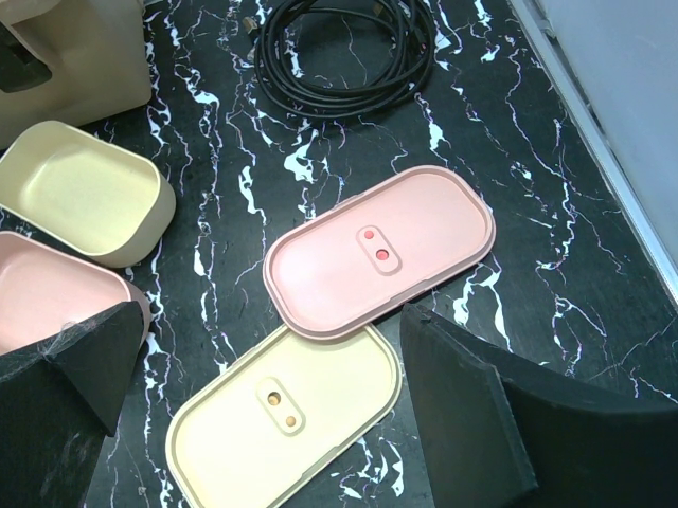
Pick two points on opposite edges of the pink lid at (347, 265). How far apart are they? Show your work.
Real size ~ 18.6 cm
Edge pixels: (277, 305), (476, 195)
Size in the image = sqrt((476 - 277)**2 + (305 - 195)**2) = 227 px
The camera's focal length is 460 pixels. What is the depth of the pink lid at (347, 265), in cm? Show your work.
Distance = focal length * real size / size in the image = 460 * 18.6 / 227 = 37.7 cm
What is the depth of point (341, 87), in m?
0.452
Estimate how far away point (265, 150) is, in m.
0.444
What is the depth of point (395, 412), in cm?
33.7
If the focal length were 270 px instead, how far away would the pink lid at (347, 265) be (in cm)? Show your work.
Distance = focal length * real size / size in the image = 270 * 18.6 / 227 = 22.1 cm
